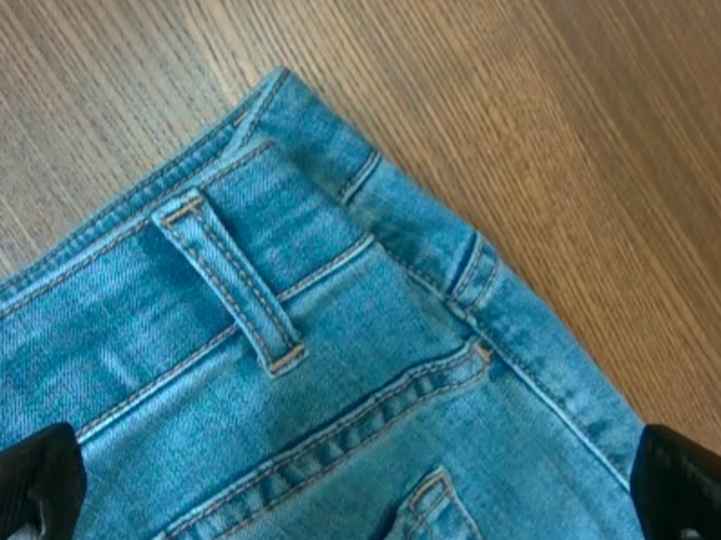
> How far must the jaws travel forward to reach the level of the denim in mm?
~70 millimetres
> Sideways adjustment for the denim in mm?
Left 6 millimetres
